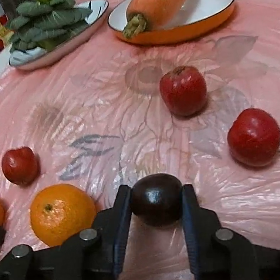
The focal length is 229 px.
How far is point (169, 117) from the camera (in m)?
0.169
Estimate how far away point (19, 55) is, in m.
0.306
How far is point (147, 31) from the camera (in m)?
0.223
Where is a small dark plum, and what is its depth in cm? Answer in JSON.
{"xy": [157, 205], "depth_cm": 10.7}
